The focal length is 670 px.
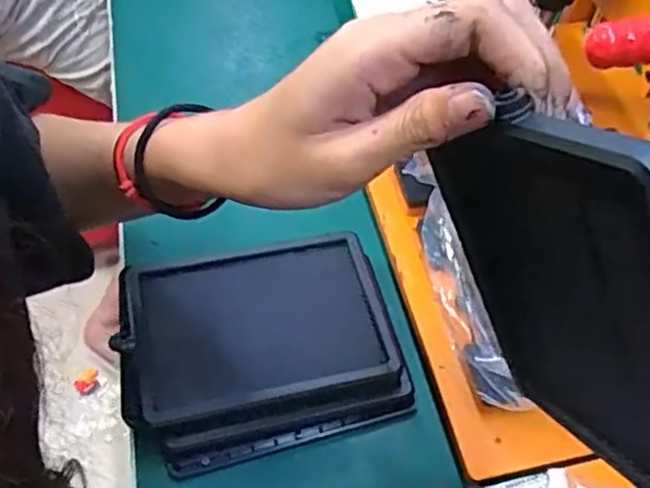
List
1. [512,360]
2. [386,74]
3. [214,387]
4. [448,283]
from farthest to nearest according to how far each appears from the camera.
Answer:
[448,283], [214,387], [512,360], [386,74]

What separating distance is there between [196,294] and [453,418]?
188 mm

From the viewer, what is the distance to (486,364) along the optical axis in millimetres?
415

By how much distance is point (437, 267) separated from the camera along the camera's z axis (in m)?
0.47

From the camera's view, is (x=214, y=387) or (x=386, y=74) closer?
(x=386, y=74)

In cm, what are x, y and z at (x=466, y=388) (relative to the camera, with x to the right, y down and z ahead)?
(9.2, 9.3, 43.4)

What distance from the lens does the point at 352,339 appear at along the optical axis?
1.438 feet

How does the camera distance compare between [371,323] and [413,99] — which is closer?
[413,99]

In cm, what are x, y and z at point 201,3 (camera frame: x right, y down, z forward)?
(-13.0, -25.2, 70.2)

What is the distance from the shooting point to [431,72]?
8.56 inches

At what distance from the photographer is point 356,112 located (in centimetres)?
22.7

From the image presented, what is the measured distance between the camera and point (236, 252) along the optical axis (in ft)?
1.56

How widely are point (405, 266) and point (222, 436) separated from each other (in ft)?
0.56

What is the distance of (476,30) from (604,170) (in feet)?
0.21

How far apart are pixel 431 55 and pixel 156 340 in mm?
285

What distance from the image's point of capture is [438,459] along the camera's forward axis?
427 mm

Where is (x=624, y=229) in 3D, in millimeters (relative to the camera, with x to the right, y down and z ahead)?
(77, -4, 172)

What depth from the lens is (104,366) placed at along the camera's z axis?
119.8cm

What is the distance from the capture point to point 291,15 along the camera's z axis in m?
0.69

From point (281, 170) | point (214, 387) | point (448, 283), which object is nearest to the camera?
point (281, 170)

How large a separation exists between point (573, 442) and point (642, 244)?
275mm

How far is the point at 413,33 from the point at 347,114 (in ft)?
0.12

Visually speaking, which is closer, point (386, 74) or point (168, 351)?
point (386, 74)
